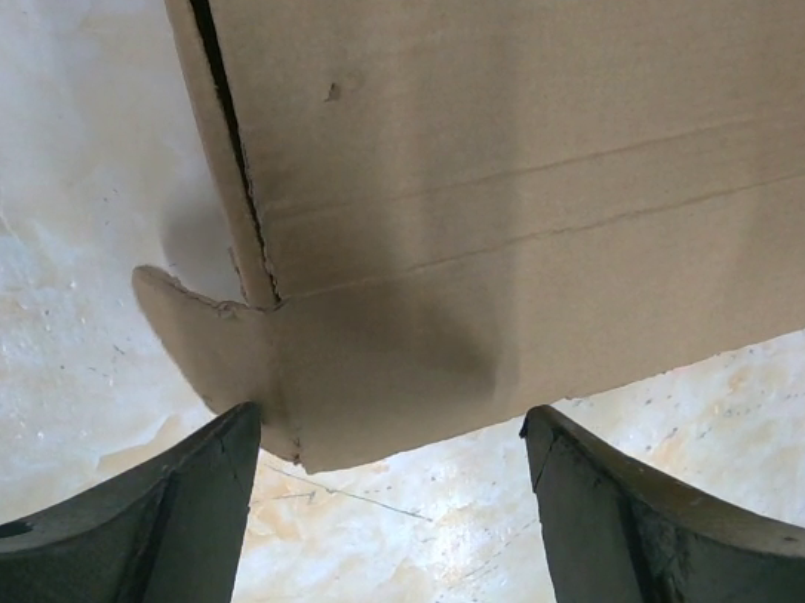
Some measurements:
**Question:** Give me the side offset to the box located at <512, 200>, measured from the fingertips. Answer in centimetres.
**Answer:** 2.5 cm to the right

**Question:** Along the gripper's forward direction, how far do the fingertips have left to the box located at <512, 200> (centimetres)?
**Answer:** about 2.8 cm

